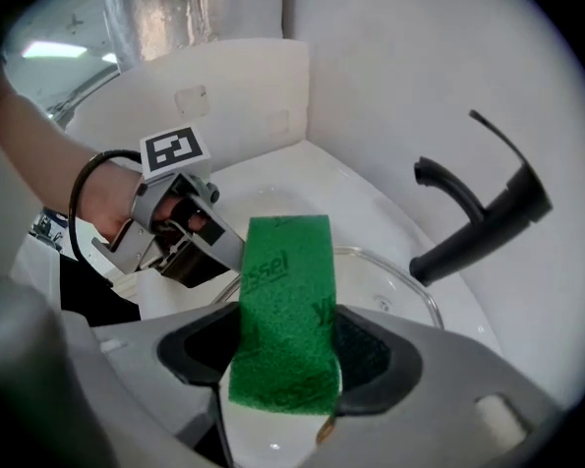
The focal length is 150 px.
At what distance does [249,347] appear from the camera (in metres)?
0.08

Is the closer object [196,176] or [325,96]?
[196,176]

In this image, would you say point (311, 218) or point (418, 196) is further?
point (418, 196)

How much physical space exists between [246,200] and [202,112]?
196 millimetres

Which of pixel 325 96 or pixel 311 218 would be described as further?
pixel 325 96

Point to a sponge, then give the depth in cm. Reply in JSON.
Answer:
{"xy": [289, 313], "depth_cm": 8.8}

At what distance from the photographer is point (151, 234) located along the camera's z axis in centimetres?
10.1

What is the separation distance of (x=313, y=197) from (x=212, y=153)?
0.23 meters

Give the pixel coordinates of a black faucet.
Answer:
(476, 224)

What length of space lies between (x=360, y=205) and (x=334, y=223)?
0.189ft

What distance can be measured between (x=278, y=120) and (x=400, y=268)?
0.38 meters

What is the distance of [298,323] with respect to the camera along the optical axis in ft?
0.28

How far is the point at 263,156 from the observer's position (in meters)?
0.30

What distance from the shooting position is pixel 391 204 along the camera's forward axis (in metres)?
0.23

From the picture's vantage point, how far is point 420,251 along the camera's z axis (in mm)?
191

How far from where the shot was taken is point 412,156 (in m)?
0.18

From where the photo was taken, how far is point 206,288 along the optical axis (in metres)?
0.16

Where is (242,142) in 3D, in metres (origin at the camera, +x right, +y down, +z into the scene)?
(-0.110, -0.204, 0.287)

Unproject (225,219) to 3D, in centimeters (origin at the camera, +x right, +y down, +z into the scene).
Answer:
(-10.7, -2.3, 22.4)
